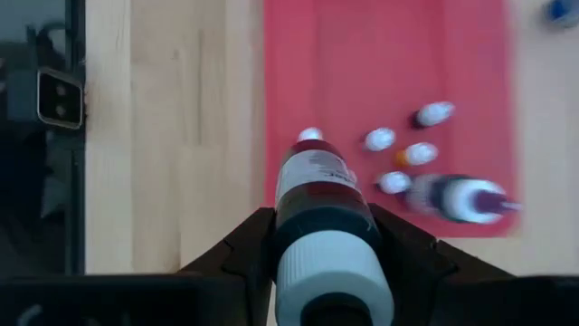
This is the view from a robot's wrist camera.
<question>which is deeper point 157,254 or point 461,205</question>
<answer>point 157,254</answer>
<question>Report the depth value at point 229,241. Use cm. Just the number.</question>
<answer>7.4</answer>
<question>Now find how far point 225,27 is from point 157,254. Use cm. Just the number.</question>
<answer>22.3</answer>
